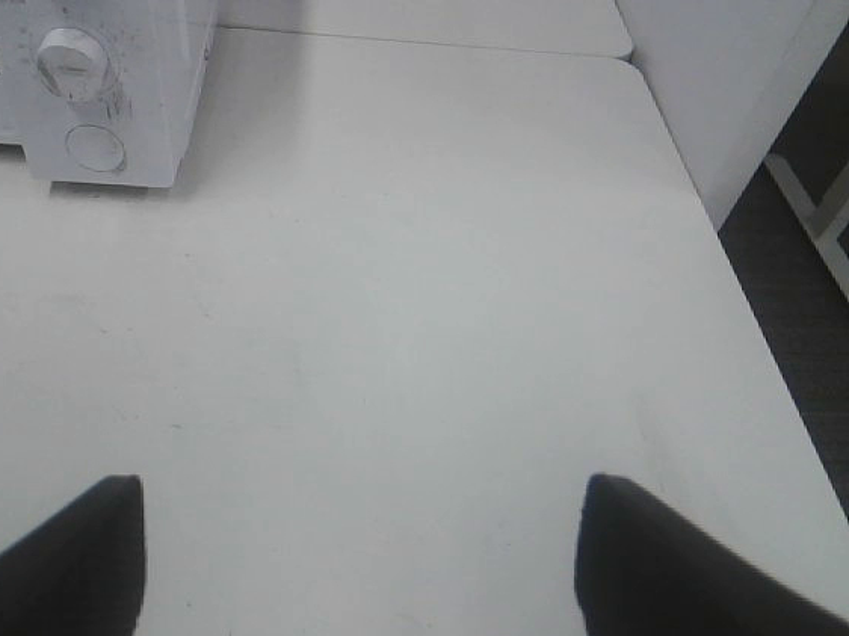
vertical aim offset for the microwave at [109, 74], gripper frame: Up: 5 cm
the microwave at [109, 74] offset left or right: Left: 14 cm
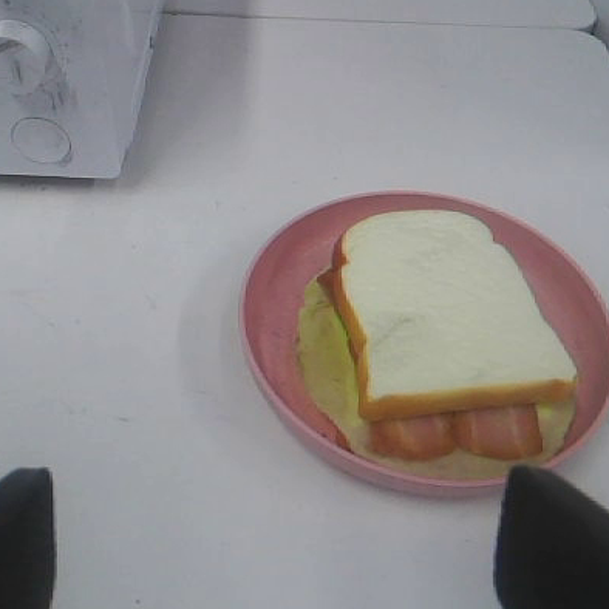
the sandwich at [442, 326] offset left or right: Right: 9 cm
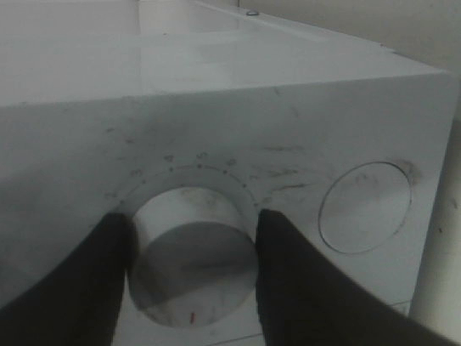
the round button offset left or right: Right: 6 cm
